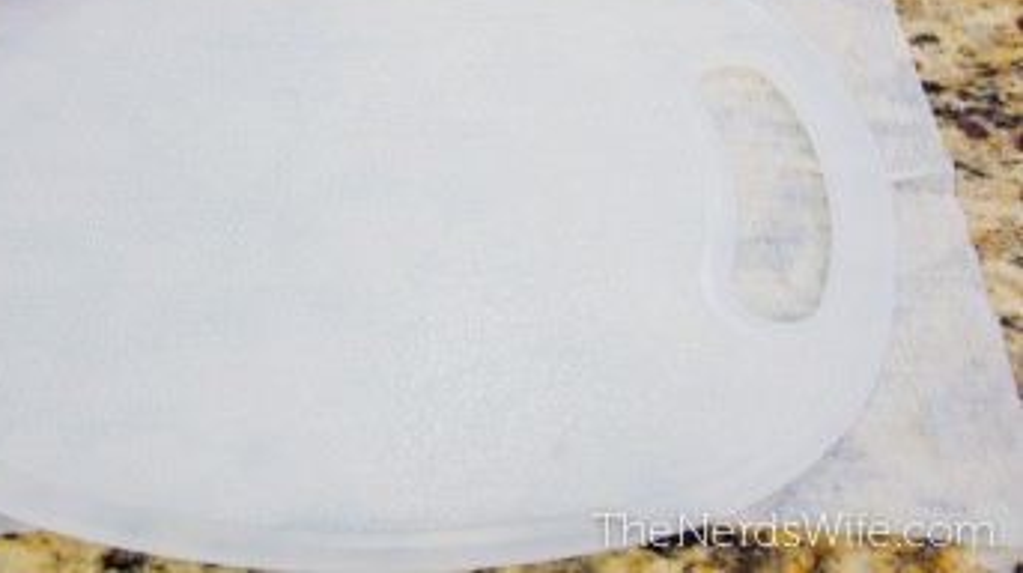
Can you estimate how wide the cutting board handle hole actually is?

0.024m

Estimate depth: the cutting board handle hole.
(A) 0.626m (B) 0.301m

(A) 0.626m

